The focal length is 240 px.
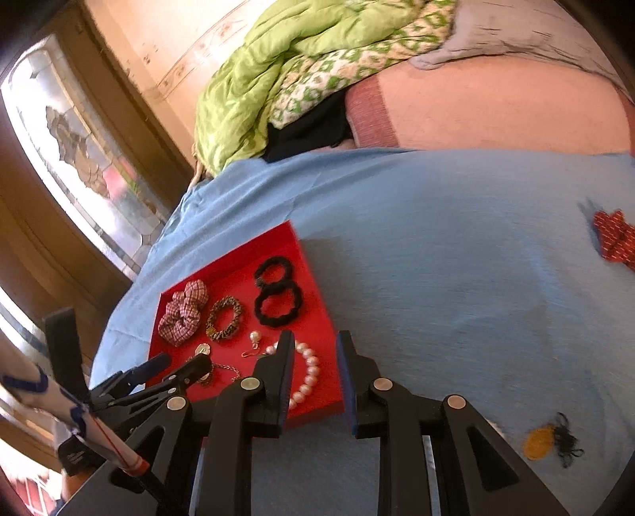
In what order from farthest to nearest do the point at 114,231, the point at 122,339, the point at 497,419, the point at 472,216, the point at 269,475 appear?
the point at 114,231 > the point at 122,339 > the point at 472,216 > the point at 269,475 > the point at 497,419

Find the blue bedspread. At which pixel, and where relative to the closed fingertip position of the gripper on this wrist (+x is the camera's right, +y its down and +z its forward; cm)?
(456,258), offset (14.2, -5.2, 8.4)

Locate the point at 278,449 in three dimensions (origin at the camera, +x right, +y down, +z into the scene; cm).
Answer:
(-2.9, 14.6, 16.2)

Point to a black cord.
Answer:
(565, 442)

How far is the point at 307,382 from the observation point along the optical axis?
18.8 centimetres

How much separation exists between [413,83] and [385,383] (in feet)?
1.641

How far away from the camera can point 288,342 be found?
0.104 m

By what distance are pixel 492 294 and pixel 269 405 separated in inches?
7.94

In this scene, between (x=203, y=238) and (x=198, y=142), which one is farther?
(x=198, y=142)

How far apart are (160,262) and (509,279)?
0.587 meters

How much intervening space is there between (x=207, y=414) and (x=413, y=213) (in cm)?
29.6

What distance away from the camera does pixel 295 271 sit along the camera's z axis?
29.5 centimetres

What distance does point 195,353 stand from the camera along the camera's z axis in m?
0.265

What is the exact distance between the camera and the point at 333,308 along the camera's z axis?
0.241 m

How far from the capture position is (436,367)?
0.525ft

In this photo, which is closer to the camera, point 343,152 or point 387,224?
point 387,224

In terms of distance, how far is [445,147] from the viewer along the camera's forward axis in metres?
0.377

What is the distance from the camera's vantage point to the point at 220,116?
518 millimetres

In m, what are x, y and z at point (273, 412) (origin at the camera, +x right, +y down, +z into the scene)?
(-0.012, 0.044, 0.067)
